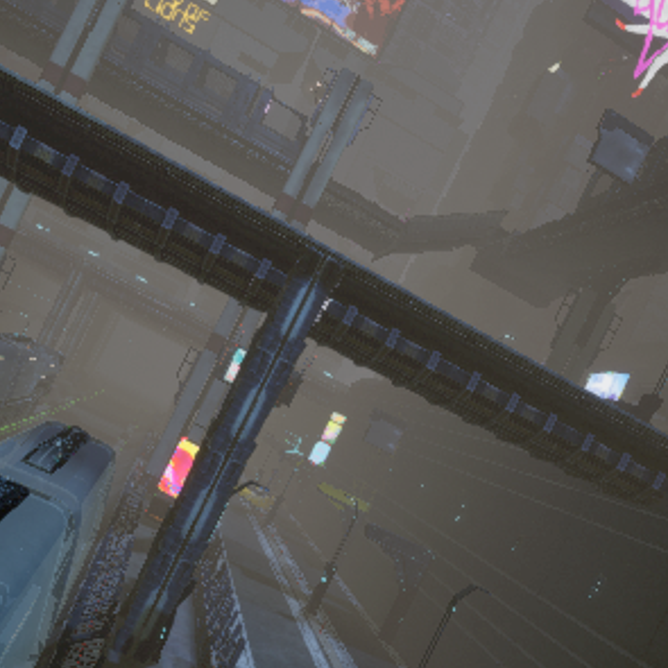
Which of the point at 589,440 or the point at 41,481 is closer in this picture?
the point at 41,481

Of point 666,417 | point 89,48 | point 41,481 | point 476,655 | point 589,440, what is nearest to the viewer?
point 41,481

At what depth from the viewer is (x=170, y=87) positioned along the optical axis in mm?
43596

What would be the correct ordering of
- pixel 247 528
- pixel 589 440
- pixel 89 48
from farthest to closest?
pixel 247 528
pixel 89 48
pixel 589 440

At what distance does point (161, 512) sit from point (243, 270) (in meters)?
19.9

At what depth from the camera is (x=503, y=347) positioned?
2012 centimetres

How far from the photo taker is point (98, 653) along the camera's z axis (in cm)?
1605

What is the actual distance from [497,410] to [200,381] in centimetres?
2432

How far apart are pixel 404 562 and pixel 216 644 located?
14.6 metres

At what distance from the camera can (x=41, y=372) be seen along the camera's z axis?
45854mm

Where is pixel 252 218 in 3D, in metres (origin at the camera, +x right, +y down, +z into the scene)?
(-2.23, -2.96, 20.20)

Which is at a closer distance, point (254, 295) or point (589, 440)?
point (254, 295)

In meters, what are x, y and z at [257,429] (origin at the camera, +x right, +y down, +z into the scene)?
(-2.09, 2.66, 19.27)

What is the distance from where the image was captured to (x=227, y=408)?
2046 cm

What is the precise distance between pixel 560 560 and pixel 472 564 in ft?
18.8

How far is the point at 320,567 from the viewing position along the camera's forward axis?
146ft

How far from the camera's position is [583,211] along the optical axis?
129ft

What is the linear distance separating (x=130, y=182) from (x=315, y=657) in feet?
59.0

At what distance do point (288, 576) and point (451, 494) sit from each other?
9.76m

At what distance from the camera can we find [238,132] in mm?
44303

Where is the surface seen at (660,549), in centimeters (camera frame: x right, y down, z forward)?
(967, 649, 2108)

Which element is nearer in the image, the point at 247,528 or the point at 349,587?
the point at 349,587

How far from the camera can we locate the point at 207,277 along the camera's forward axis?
66.5 feet
